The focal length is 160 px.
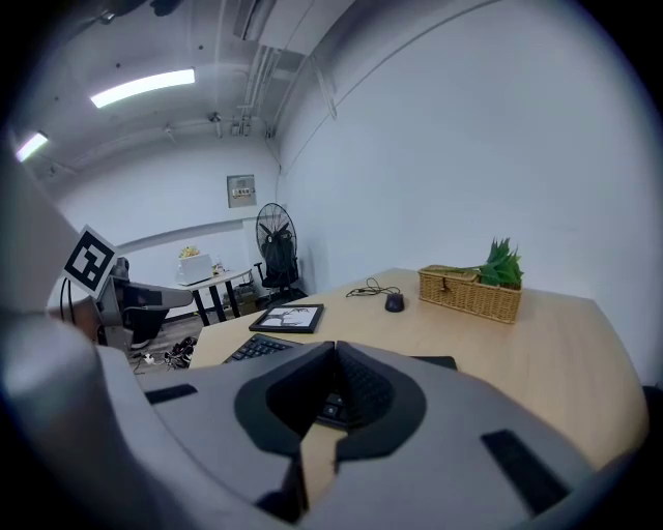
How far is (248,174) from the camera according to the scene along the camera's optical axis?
2156mm

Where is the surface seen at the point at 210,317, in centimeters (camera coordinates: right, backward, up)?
(-189.3, -197.0, -79.7)

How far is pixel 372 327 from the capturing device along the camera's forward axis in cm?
38.1

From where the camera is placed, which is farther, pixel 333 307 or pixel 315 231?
pixel 315 231

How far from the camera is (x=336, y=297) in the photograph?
599mm

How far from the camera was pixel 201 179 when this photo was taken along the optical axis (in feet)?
5.897

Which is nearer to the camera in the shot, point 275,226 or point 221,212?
point 275,226

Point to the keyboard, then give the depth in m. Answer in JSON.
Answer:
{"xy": [254, 349], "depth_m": 0.300}

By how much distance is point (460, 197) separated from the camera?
53.4 cm

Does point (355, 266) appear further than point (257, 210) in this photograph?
No

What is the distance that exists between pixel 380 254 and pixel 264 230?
134.8 cm

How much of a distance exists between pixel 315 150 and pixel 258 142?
1649 mm

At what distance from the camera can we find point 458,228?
0.576 meters

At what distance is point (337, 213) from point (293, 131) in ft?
4.949

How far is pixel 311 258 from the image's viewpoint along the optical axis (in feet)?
6.521

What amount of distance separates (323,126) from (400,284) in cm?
151.7

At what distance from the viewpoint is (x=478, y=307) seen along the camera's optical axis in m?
0.322

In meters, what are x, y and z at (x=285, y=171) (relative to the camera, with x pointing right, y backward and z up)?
(-0.767, -2.179, 1.473)
